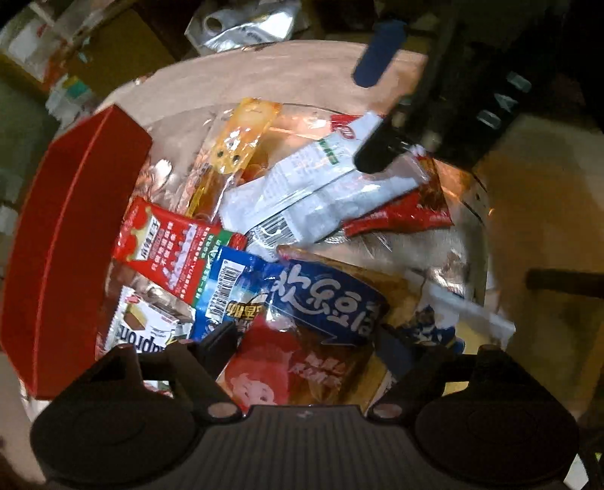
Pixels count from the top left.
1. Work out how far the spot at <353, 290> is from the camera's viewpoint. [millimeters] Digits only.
145
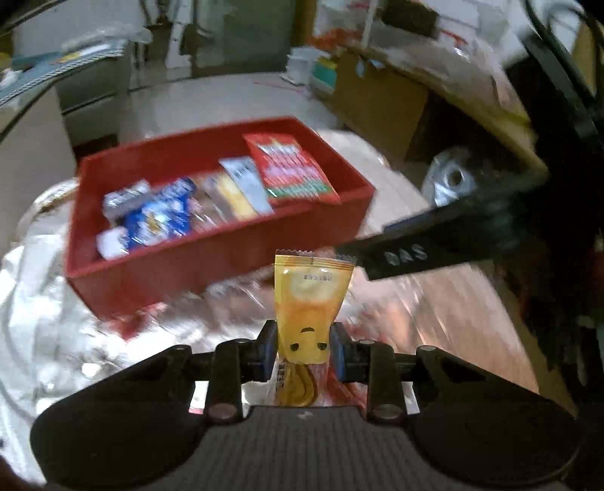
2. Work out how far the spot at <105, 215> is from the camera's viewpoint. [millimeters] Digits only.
237
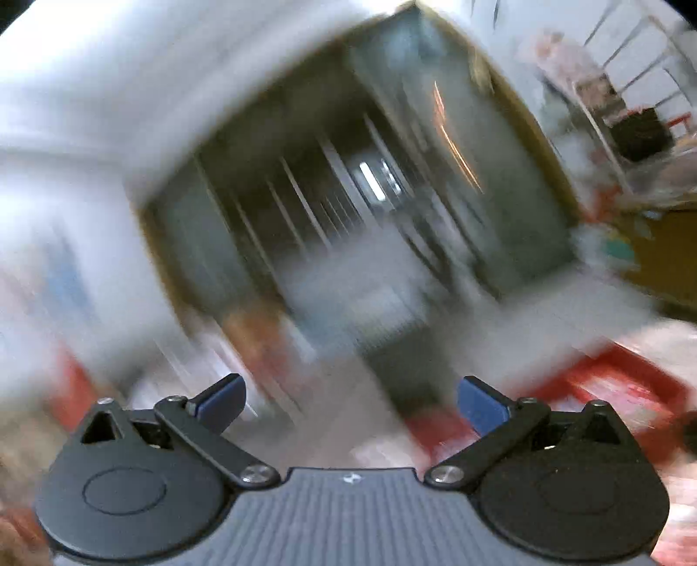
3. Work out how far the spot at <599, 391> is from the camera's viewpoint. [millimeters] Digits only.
237
